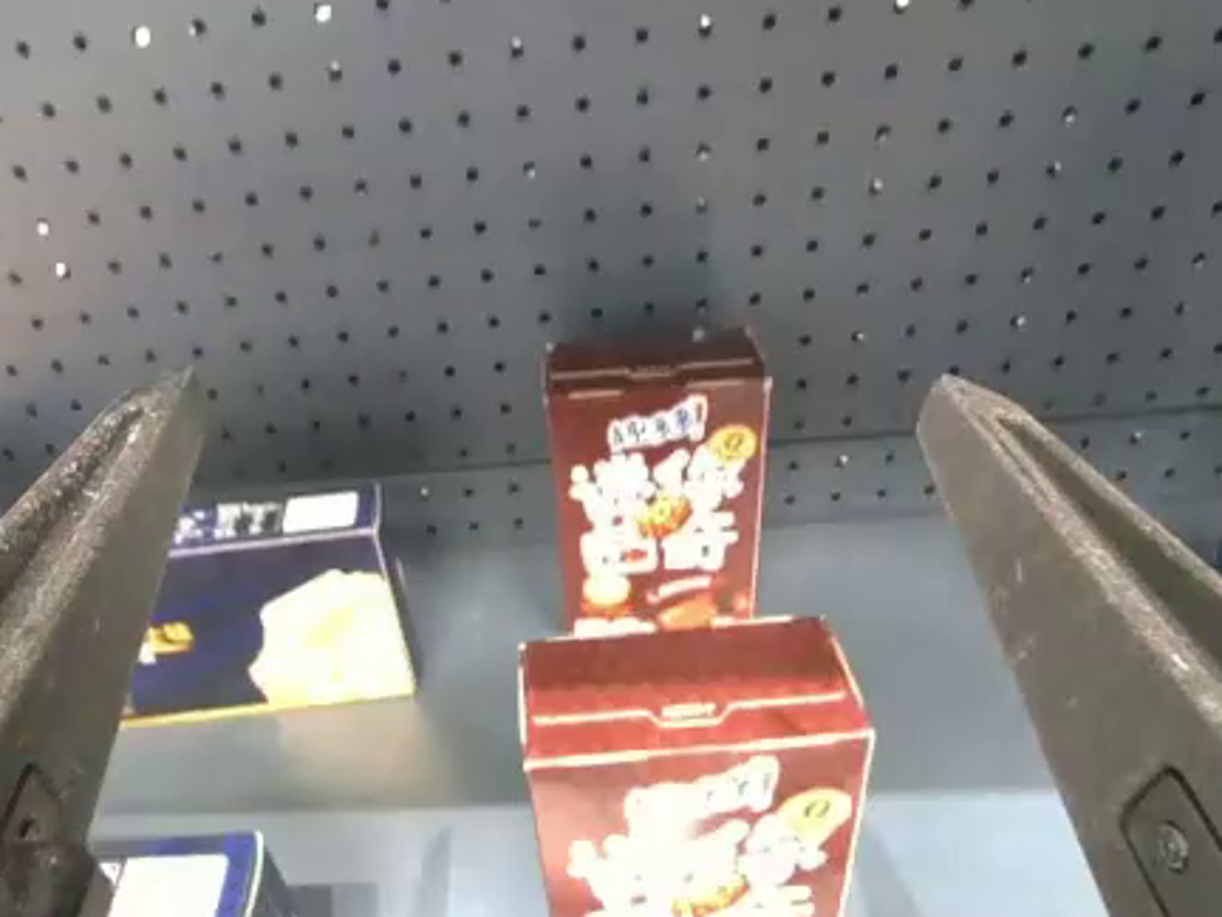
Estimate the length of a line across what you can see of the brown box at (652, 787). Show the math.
Physical span ≈ 8.7 cm
Opposite edges: (532, 797), (870, 769)
Span in the image = √((870 - 532)² + (797 - 769)²) = 339 px
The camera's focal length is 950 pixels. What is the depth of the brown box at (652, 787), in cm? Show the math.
Depth = focal length · physical span / span in the image = 950 · 8.7 / 339 = 24.4 cm
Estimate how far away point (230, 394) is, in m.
0.466
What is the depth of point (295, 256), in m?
0.421
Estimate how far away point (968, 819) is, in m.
0.371
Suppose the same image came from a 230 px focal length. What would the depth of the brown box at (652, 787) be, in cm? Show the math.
Depth = focal length · physical span / span in the image = 230 · 8.7 / 339 = 5.9 cm
